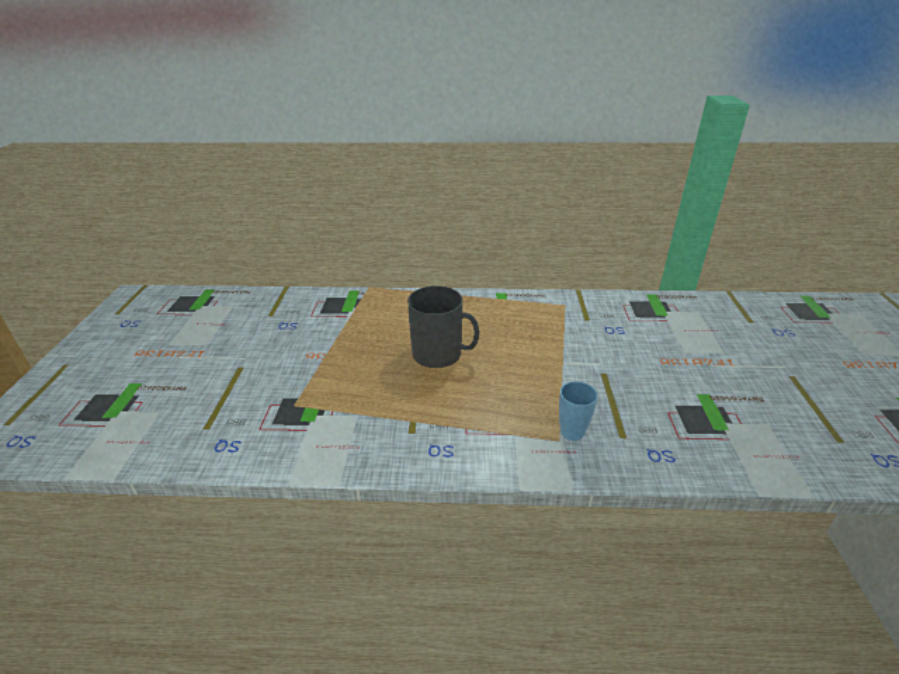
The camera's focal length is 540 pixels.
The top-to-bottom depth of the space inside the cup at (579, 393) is 7.7 cm.
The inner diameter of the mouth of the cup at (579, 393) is 5.1 cm.
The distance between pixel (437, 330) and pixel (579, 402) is 26.5 cm.
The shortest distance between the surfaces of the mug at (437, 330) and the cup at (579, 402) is 19.8 cm.
